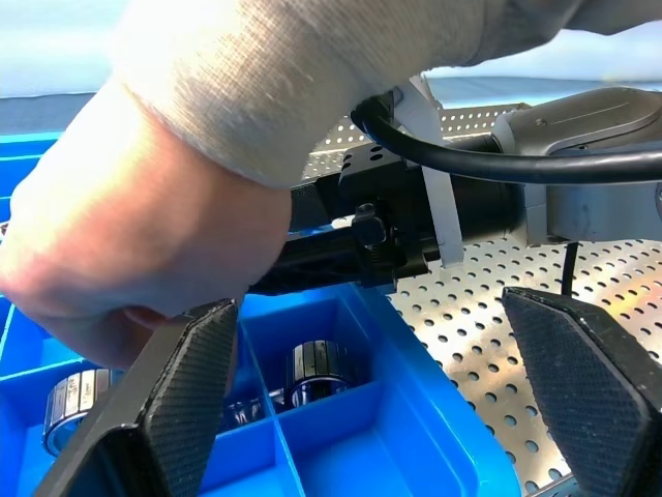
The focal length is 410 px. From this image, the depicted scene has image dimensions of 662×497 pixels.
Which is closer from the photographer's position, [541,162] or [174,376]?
[174,376]

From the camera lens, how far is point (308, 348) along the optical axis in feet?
0.693

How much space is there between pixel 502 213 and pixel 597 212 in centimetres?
3.3

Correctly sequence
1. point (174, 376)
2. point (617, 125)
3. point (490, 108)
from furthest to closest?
1. point (490, 108)
2. point (617, 125)
3. point (174, 376)

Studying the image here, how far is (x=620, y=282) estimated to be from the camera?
350mm

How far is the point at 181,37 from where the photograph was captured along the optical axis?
0.079 metres

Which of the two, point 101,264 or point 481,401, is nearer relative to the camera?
point 101,264

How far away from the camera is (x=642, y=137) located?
0.141 meters

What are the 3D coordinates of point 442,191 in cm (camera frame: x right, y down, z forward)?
(4.1, -2.3, 14.8)

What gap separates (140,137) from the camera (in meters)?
0.087

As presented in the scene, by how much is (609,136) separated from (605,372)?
0.112 meters

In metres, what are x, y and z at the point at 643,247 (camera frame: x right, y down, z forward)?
(0.308, -0.006, 0.396)

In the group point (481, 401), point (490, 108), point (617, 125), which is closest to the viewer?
point (617, 125)

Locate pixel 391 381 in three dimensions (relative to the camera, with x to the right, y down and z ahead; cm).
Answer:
(2.7, 5.5, 17.7)

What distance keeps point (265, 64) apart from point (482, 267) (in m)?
0.310

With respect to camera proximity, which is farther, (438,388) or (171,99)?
(438,388)

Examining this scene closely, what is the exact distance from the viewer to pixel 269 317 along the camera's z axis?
0.678ft

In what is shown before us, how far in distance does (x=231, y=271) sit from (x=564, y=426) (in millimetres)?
86

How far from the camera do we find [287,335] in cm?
21.7

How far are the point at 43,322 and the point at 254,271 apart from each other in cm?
5.9

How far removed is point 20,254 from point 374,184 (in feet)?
0.371

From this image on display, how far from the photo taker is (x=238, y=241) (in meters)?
0.107

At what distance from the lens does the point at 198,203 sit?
0.094 metres
